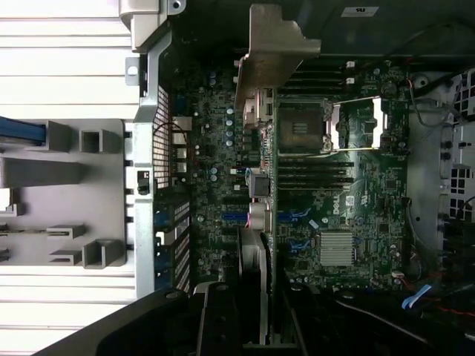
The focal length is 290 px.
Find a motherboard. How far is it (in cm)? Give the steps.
Position in the image: (334, 200)
Edge pixels: (187, 171), (406, 175)
Size in pixels = √((406 - 187)² + (175 - 171)²) = 219 px
True size ≈ 29.0 cm
Depth = focal length × true size / size in pixels = 290 × 29.0 / 219 = 38.4 cm
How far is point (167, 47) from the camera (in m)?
0.254
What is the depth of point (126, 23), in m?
0.251
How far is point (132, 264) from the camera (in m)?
0.418
